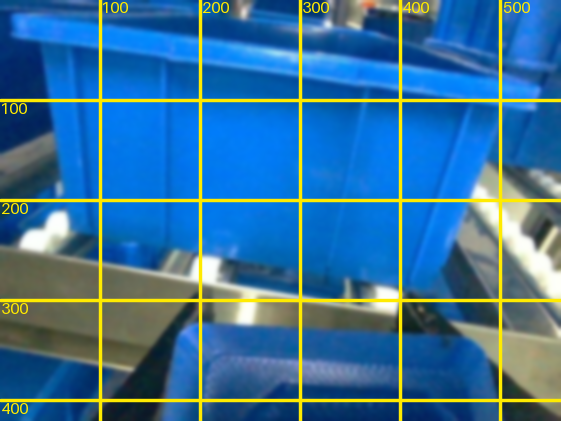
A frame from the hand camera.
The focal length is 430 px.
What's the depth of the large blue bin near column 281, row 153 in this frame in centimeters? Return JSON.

{"result_cm": 29.8}

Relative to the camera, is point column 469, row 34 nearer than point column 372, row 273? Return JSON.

{"result": false}

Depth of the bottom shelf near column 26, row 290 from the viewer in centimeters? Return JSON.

{"result_cm": 29.2}

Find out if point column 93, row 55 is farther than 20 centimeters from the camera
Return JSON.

{"result": true}

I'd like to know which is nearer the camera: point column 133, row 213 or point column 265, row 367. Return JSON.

{"result": "point column 265, row 367"}

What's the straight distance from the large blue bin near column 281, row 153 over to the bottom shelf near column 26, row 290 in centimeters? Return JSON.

{"result_cm": 20.2}

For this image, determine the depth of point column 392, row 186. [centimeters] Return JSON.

{"result_cm": 30.2}

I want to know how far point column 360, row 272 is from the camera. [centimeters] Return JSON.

{"result_cm": 32.8}

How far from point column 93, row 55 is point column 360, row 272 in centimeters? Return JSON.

{"result_cm": 24.1}

